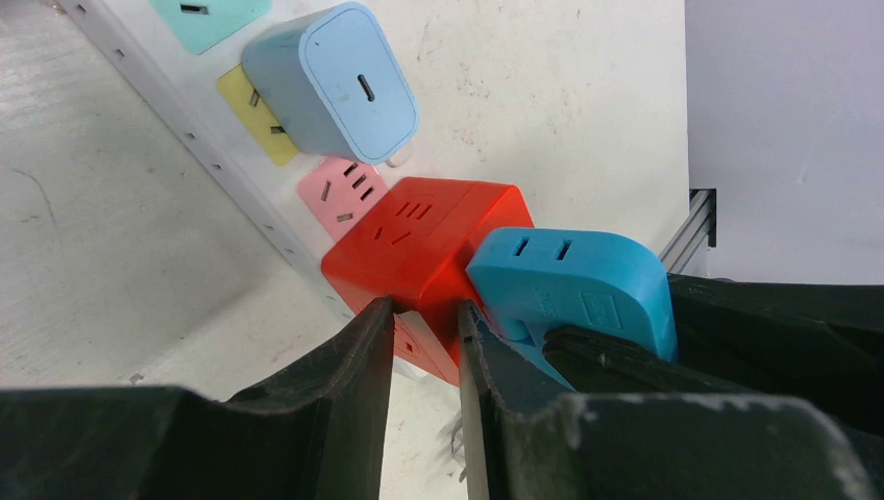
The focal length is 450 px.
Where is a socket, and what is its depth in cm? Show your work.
Location: (342, 188)
Endpoints: (320, 163), (363, 215)
Span in pixels = √((363 − 320)² + (215 − 163)²) = 67 px
Physical span ≈ 2.7 cm
Depth = focal length × physical span ÷ span in pixels = 450 × 2.7 ÷ 67 = 18.1 cm
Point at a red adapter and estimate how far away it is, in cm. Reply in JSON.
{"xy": [400, 257], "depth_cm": 15.3}
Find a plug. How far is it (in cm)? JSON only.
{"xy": [323, 72], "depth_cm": 12.0}
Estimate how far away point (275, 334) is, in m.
0.200
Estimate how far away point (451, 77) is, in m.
0.251
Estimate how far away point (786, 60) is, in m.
0.495
